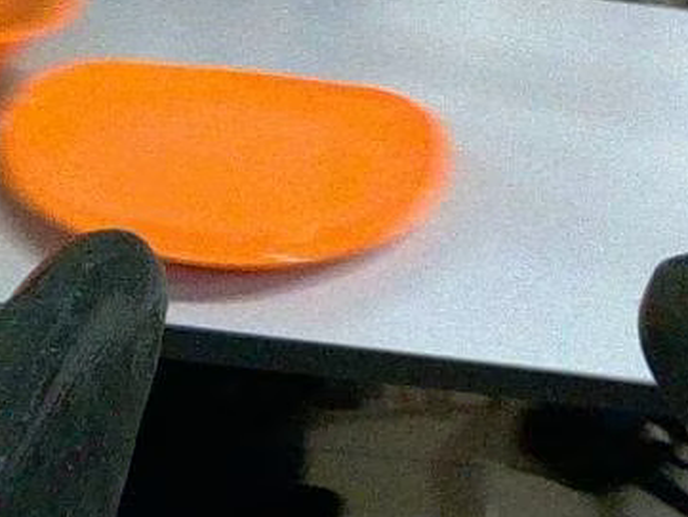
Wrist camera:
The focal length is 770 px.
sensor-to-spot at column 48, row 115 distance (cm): 40
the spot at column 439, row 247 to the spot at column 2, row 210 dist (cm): 20
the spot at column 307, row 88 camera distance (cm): 46
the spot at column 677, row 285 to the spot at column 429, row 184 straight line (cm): 28
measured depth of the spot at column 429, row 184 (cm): 38
